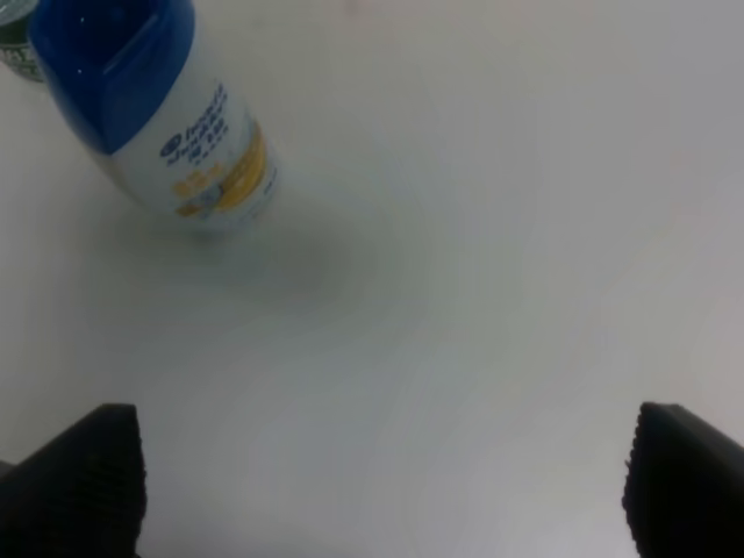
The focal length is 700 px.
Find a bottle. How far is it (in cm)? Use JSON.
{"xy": [141, 87], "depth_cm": 19.5}
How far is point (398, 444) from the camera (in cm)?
32.3
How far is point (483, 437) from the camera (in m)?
0.322
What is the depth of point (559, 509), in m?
0.315
